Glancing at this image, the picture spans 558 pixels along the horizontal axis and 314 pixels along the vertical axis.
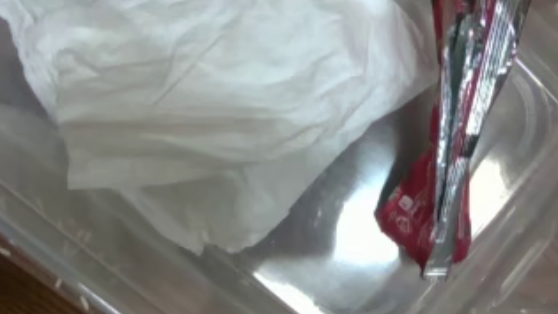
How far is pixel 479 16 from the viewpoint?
0.622 ft

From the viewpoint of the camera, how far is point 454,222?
0.23 m

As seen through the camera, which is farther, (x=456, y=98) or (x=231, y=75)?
(x=231, y=75)

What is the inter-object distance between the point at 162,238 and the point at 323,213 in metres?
0.07

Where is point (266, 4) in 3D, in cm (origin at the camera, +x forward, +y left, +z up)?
(22.8, 0.4, 5.9)

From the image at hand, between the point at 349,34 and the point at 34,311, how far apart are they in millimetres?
185

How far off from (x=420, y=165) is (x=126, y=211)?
0.13 metres

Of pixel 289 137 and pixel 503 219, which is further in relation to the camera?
pixel 503 219

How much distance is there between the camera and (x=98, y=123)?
22.0 cm

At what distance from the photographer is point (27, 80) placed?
0.791 ft

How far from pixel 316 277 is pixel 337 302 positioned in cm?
1.6

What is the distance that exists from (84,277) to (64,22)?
110 millimetres

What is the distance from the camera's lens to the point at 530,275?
0.27 metres

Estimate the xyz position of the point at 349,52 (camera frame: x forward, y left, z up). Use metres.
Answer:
(0.230, -0.029, 0.042)

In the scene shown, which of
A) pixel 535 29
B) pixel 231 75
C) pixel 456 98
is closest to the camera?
pixel 456 98

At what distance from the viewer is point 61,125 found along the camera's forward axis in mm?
219

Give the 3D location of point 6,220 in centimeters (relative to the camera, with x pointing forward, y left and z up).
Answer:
(16.4, 7.3, -1.7)

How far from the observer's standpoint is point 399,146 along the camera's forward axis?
26.7 cm

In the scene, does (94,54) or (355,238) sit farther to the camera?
(355,238)

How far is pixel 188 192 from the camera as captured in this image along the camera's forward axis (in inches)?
9.22

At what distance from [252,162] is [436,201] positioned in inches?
2.93

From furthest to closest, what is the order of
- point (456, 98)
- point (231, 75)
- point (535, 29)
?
point (535, 29) > point (231, 75) > point (456, 98)

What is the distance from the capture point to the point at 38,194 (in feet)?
0.85
